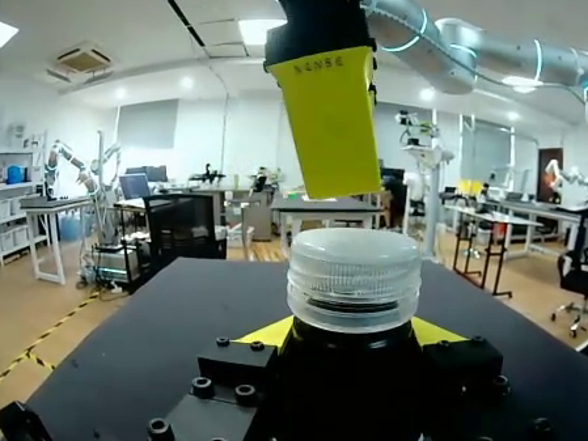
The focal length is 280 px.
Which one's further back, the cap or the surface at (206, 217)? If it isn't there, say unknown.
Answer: surface at (206, 217)
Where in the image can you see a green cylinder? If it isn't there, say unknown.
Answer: unknown
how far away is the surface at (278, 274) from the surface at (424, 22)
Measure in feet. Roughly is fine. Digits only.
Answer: 2
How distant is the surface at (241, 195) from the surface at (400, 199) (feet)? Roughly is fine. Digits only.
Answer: 8
